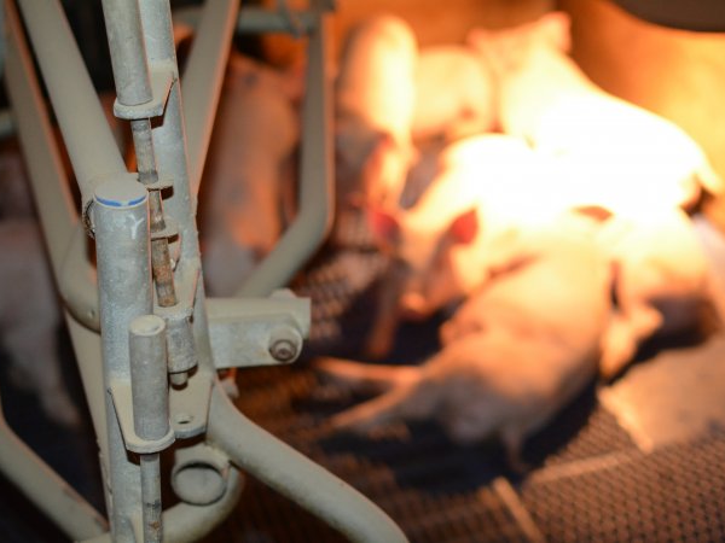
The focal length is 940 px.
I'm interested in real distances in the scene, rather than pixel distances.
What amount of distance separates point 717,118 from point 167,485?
7.32 ft

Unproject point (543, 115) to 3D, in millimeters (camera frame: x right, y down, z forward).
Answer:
(603, -523, 3127)

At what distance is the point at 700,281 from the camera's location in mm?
2622

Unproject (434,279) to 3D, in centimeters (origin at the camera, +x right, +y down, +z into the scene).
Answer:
(20, 2, 260)

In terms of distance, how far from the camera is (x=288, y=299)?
1.03 m

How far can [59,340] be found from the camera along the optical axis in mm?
2216

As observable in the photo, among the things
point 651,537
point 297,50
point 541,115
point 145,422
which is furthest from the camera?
point 297,50

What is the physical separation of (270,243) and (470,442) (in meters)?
0.71

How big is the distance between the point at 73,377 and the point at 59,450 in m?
0.17

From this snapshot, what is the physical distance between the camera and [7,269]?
2.19 m

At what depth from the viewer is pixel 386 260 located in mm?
2843

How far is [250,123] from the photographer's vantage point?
8.93ft

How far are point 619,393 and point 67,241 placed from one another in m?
1.75

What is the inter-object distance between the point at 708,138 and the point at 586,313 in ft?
3.81

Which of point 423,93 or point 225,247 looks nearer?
point 225,247

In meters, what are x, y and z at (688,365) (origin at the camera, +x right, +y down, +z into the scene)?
(0.92, 0.26, 2.64)

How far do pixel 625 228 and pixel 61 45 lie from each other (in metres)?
2.02

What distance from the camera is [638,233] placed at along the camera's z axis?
105 inches

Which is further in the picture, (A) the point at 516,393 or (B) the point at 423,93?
(B) the point at 423,93

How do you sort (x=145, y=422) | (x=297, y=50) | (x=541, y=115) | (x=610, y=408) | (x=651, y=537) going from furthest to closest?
(x=297, y=50) > (x=541, y=115) > (x=610, y=408) > (x=651, y=537) > (x=145, y=422)

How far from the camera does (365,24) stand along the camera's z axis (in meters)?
3.52

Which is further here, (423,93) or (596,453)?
(423,93)

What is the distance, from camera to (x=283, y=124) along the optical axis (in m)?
2.83
